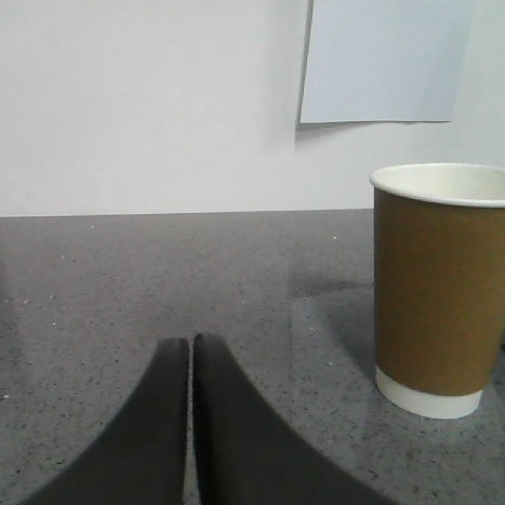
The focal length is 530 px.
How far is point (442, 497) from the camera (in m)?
0.249
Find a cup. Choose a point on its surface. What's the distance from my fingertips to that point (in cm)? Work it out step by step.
Where the fingertips would meet: pixel (189, 368), depth ≈ 12.0 cm
Cup: pixel (447, 292), depth ≈ 27.7 cm
Ahead = object depth − fingertip depth = 27.7 − 12.0 = 15.7 cm
Right of the fingertips ≈ 13.3 cm
Down from the fingertips ≈ -0.1 cm
Straight-line distance = √(ahead² + right² + down²) = √(15.7² + 13.3² + (-0.1)²) = 20.6 cm
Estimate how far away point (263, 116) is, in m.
0.667
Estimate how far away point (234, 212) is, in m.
0.704
